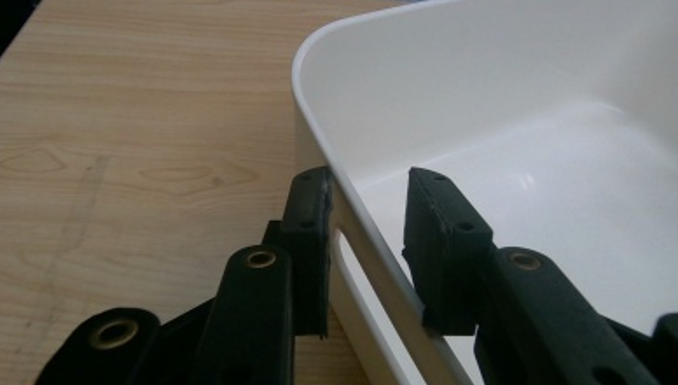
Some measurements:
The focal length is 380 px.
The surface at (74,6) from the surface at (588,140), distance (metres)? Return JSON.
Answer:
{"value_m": 0.369}
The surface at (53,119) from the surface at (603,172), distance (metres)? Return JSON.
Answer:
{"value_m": 0.329}
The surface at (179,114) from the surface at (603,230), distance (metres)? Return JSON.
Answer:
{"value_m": 0.253}
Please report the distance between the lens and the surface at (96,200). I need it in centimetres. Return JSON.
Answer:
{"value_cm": 18.5}
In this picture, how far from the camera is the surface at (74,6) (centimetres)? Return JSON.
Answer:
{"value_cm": 26.6}
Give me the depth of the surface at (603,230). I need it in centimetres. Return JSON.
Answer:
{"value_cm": 21.4}
